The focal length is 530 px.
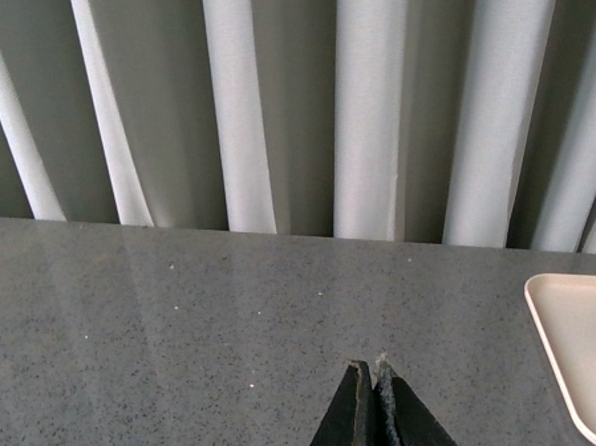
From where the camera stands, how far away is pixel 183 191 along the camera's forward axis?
66.8 centimetres

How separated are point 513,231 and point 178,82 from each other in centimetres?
43.4

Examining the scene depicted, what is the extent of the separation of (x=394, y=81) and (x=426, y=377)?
28.5cm

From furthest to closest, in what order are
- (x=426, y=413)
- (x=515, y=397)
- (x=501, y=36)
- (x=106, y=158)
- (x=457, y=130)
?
(x=106, y=158)
(x=457, y=130)
(x=501, y=36)
(x=515, y=397)
(x=426, y=413)

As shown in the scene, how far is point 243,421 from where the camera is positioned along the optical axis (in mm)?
388

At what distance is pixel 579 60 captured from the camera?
52.0cm

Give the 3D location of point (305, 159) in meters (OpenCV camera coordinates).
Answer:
(0.010, -0.073, 0.627)

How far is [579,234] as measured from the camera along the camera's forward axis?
0.593 meters

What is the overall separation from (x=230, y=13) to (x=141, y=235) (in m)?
0.286

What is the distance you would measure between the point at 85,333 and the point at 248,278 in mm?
169

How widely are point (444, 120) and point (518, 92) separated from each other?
0.294 feet

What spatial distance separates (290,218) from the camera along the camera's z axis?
65.6cm

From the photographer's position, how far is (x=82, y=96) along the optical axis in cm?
63.1

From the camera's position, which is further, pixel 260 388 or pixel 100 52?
pixel 100 52

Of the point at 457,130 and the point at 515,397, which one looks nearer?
the point at 515,397

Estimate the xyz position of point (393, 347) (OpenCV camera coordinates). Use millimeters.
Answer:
(85, 111, 462)

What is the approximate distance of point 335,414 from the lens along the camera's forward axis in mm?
79

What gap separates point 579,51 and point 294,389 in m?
0.422

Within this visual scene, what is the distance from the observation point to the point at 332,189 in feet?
2.178

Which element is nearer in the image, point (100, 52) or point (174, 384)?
point (174, 384)

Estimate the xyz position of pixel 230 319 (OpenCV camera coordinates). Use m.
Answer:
(-0.064, 0.092, 0.502)

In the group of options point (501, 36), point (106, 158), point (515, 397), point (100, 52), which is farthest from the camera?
point (106, 158)

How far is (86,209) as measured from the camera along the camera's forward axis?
2.300ft
